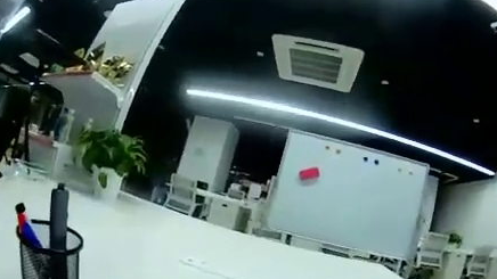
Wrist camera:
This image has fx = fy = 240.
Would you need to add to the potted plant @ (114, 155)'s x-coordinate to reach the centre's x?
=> yes
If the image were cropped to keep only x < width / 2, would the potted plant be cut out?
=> no
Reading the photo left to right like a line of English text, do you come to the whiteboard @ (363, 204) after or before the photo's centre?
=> after
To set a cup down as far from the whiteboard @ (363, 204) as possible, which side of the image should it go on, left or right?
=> left
